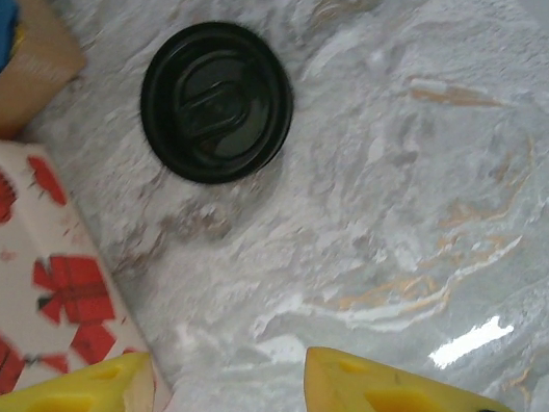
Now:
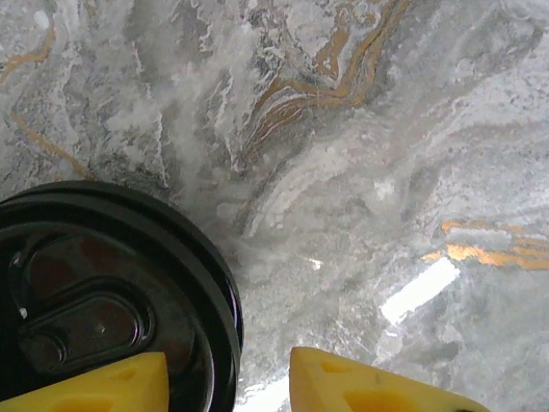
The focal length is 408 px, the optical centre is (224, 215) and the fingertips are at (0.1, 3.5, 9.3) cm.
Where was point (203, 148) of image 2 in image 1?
[284, 31]
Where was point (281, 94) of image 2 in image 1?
[326, 5]
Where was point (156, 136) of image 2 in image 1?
[261, 25]
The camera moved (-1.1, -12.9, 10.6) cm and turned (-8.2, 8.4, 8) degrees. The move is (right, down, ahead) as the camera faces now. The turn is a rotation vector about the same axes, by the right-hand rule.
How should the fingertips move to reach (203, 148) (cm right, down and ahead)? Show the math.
In image 1: (284, 31)
Lens distortion: small
Corrected for the turn = (284, 31) rotated by (8.2, -8.4, -8) degrees = (194, -46)
Disparity in y = -46 - 148 = -194 px
Pixels from centre = -46 - 215 = -261 px
Depth = (focal length * move down - pixels from centre * move ahead) / disparity = (408 * (-12.9) - (-261) * 10.6) / (-194) = (-5263.2 - (-2766.6)) / (-194) = -2496.6 / (-194) = 12.9 cm
Right of the camera = (x - centre x) * depth / focal length = (203 - 224) * 12.9 / 408 = -0.7 cm
Down from the camera = (y - centre y) * depth / focal length = (148 - 215) * 12.9 / 408 = -2.1 cm
Offset = (right, down, depth) - fingertips = (-0.7, -2.1, 12.9) - (0.1, 3.5, 9.3) = (-0.8, -5.6, 3.6) cm
Is that point where the fingertips would close? no
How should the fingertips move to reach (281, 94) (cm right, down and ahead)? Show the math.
In image 1: (326, 5)
Lens distortion: small
Corrected for the turn = (326, 5) rotated by (8.2, -8.4, -8) degrees = (235, -79)
Disparity in y = -79 - 94 = -173 px
Pixels from centre = -79 - 215 = -294 px
Depth = (focal length * move down - pixels from centre * move ahead) / disparity = (408 * (-12.9) - (-294) * 10.6) / (-173) = (-5263.2 - (-3116.4)) / (-173) = -2146.8 / (-173) = 12.4 cm
Right of the camera = (x - centre x) * depth / focal length = (281 - 224) * 12.4 / 408 = 1.7 cm
Down from the camera = (y - centre y) * depth / focal length = (94 - 215) * 12.4 / 408 = -3.7 cm
Offset = (right, down, depth) - fingertips = (1.7, -3.7, 12.4) - (0.1, 3.5, 9.3) = (1.6, -7.2, 3.1) cm
Is that point where the fingertips would close? no
